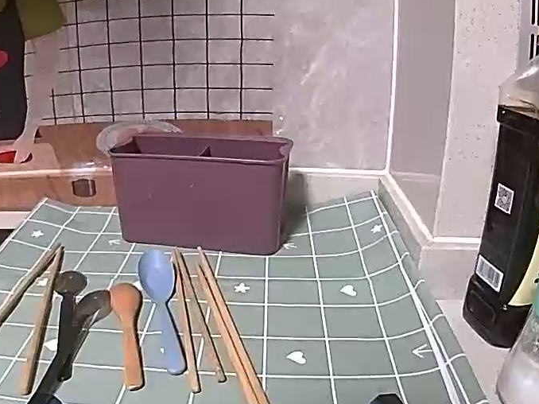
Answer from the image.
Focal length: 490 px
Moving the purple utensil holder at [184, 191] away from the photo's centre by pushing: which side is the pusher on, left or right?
right
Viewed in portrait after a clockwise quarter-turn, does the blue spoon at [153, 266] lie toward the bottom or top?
top
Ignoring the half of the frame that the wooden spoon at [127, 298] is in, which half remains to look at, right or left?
right
